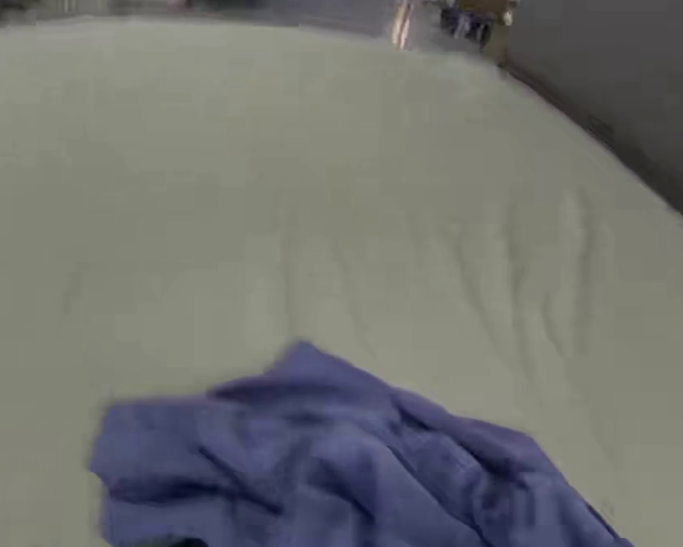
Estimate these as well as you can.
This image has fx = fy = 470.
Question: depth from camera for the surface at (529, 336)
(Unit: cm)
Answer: About 36.3 cm.

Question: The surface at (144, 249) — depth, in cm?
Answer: About 37.0 cm.

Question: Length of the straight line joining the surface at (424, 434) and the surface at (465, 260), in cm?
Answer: About 22.6 cm.

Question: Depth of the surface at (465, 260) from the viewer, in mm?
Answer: About 430 mm.

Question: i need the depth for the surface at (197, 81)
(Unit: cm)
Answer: About 68.1 cm.

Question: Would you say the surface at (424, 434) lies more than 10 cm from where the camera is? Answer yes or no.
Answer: Yes.

